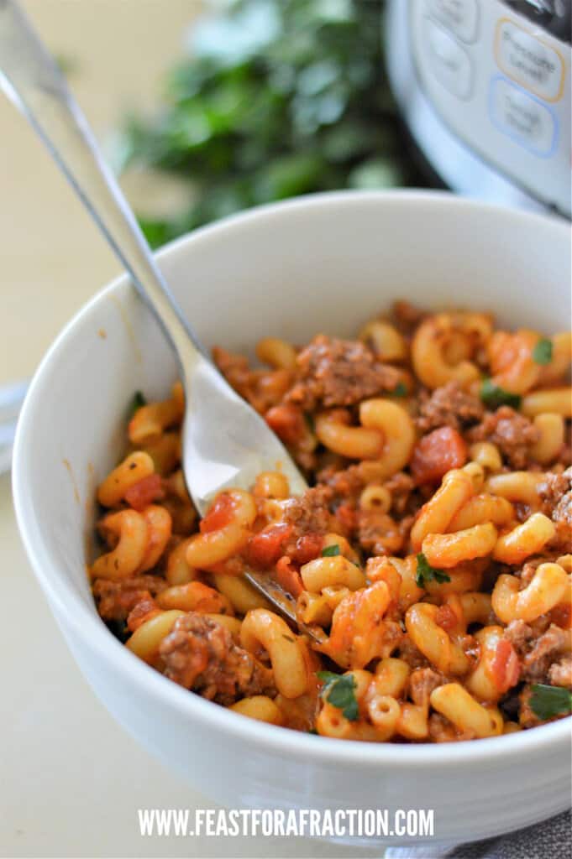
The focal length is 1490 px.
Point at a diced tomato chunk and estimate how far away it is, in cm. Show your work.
Location: (438, 455)
Opposite edges: (414, 476), (460, 434)
Span in the image = √((460 - 414)² + (476 - 434)²) = 62 px
True span ≈ 1.6 cm
Distance = focal length × true span / span in the image = 1490 × 1.6 / 62 = 38.5 cm
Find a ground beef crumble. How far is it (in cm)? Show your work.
Location: (212, 661)
Opposite edges: (168, 635), (273, 694)
Span in the image = √((273 - 168)² + (694 - 635)²) = 120 px
True span ≈ 2.6 cm
Distance = focal length × true span / span in the image = 1490 × 2.6 / 120 = 32.3 cm
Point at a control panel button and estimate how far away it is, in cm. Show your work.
Location: (529, 60)
Opposite edges: (497, 24), (561, 96)
Span in the image = √((561 - 497)² + (96 - 24)²) = 96 px
True span ≈ 2.4 cm
Distance = focal length × true span / span in the image = 1490 × 2.4 / 96 = 37.2 cm
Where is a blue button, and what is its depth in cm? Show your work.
Location: (522, 117)
Opposite edges: (490, 85), (553, 151)
Span in the image = √((553 - 490)² + (151 - 85)²) = 91 px
True span ≈ 2.4 cm
Distance = focal length × true span / span in the image = 1490 × 2.4 / 91 = 39.3 cm
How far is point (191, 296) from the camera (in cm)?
39.8
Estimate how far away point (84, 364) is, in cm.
36.8
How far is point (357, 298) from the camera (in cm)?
42.0
